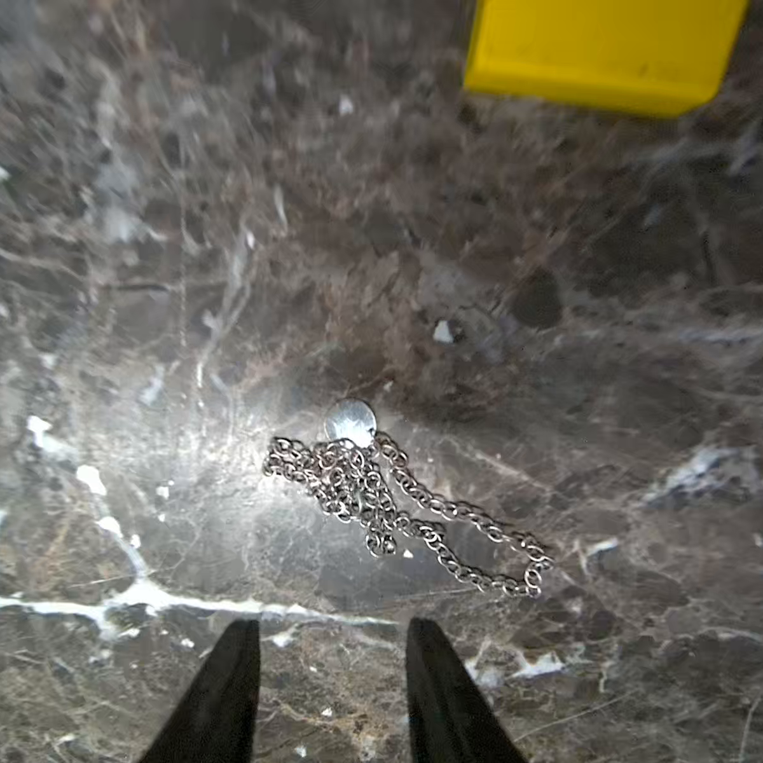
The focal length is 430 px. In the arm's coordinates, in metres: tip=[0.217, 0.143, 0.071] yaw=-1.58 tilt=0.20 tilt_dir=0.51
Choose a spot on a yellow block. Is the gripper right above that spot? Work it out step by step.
Yellow block: at (639, 56)
Going straight down, the gripper lands at: (347, 490)
Error right in the picture ≈ 0.069 m
Error up in the picture ≈ 0.120 m
Picture right, in the arm's axes = (cos(yaw), sin(yaw)) = (cos(-1.58), sin(-1.58)) = (-0.009, -1.000)
Picture up, in the arm's axes = (-sin(yaw), cos(yaw)) = (1.000, -0.009)
Move = error right × picture right + error up × picture up = 0.069 × (-0.009, -1.000) + 0.120 × (1.000, -0.009) = (0.119, -0.070) m
New position = tip + move = (0.217, 0.143) + (0.119, -0.070) = (0.336, 0.073) m
Distance to move = √(0.119² + (-0.070)²) = 0.138 m
Lined up (within 0.02 m)? 0.138 ≥ 0.02, so no
